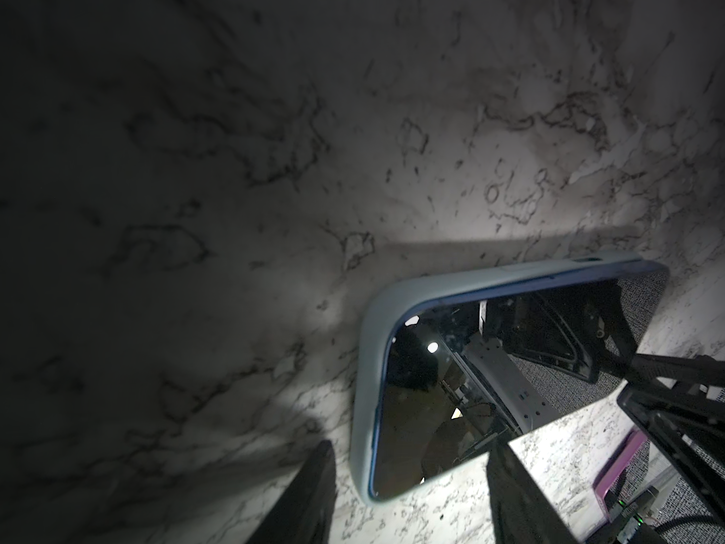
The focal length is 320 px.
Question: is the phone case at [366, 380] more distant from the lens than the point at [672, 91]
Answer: No.

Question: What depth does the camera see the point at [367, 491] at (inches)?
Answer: 3.9

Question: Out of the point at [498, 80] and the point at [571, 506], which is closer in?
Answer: point at [498, 80]

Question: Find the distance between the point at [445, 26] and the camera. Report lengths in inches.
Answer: 2.8

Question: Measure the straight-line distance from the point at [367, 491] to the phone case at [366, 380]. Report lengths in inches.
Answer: 1.5

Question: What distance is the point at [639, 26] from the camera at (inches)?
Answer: 3.8

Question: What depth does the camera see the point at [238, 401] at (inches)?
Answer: 3.3

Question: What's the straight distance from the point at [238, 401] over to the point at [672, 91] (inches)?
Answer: 7.5

